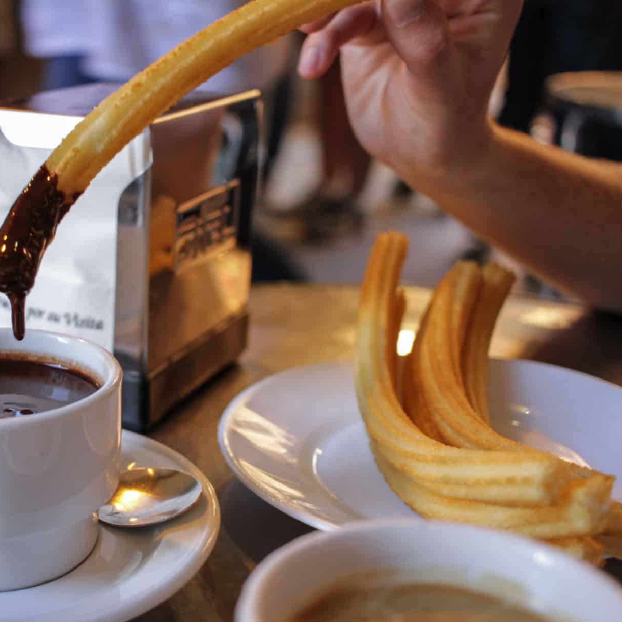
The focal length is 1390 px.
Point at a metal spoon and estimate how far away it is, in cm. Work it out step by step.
Pixel: (150, 497)
Edges: (98, 512), (199, 482)
Span in the image = sqrt((199 - 98)^2 + (512 - 482)^2) = 105 px
Actual span: about 3.6 cm
Depth = focal length * actual span / span in the image = 1390 * 3.6 / 105 = 47.7 cm
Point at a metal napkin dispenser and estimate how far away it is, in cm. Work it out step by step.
Pixel: (130, 234)
Edges: (30, 99), (224, 366)
Span in the image = sqrt((224 - 30)^2 + (366 - 99)^2) = 330 px
Actual span: about 13.4 cm
Depth = focal length * actual span / span in the image = 1390 * 13.4 / 330 = 56.4 cm
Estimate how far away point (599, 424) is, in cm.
55.8
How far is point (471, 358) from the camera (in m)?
0.58
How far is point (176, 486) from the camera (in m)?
0.48
